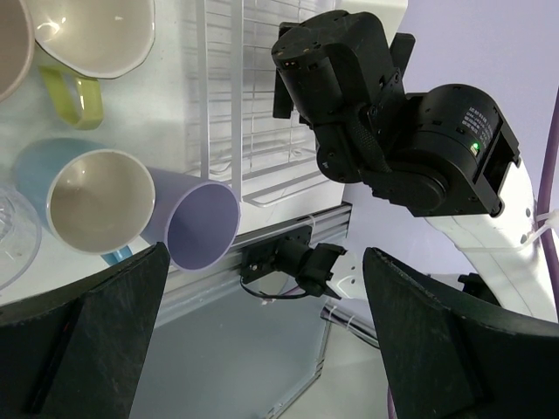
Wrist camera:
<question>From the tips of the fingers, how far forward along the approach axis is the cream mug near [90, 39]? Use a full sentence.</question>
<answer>The cream mug near [90, 39] lies ahead of the gripper tips, along the gripper axis, by 217mm.</answer>
